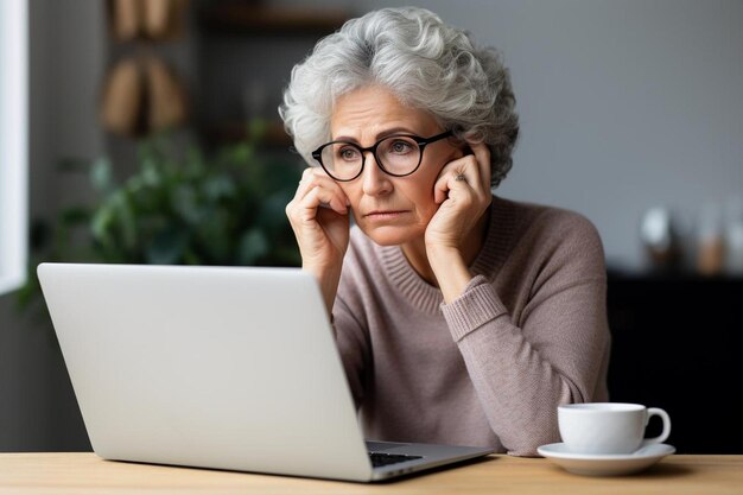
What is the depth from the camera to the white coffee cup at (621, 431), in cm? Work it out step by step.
Opposite edges: (558, 428), (671, 428)
Physical size parallel to the image plane ≈ 12.0 cm
Size in pixels = 671 − 558 = 113 px
Focal length ≈ 1860 px
Distance = focal length × physical size ÷ size in pixels = 1860 × 12.0 ÷ 113 = 197.5 cm
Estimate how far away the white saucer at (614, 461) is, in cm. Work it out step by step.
Opposite edges: (538, 452), (674, 453)
Physical size parallel to the image plane ≈ 14.3 cm
Size in pixels = √((674 − 538)² + (453 − 452)²) = 136 px
Distance = focal length × physical size ÷ size in pixels = 1860 × 14.3 ÷ 136 = 195.6 cm
